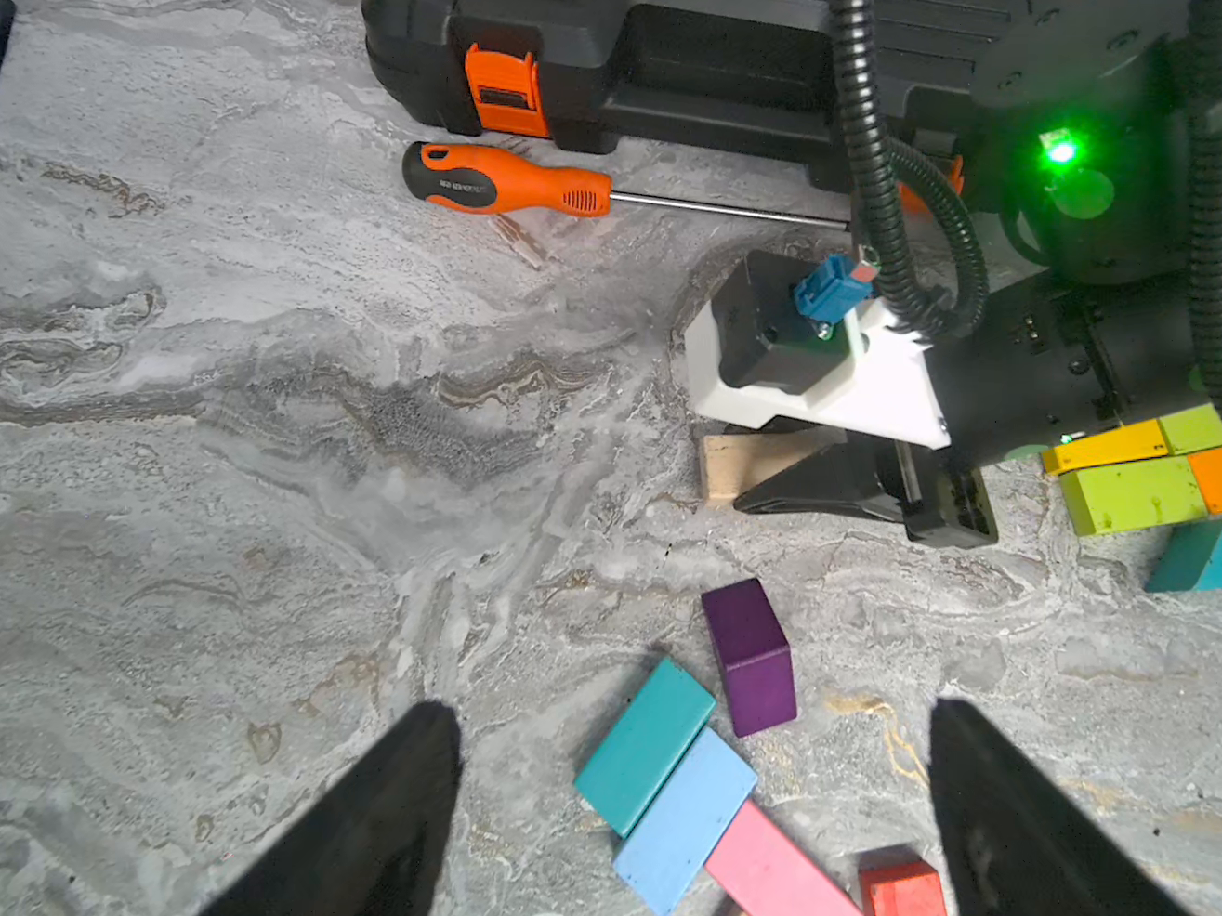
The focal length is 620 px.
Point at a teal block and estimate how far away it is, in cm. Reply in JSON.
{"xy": [647, 743], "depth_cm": 26.1}
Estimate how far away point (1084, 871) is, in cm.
6.3
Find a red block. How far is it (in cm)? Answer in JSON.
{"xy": [907, 915], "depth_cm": 24.9}
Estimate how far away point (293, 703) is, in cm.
27.0
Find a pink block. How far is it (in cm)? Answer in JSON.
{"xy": [781, 887], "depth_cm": 24.9}
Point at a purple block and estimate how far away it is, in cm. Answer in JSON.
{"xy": [749, 655], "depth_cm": 26.4}
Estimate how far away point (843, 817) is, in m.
0.270
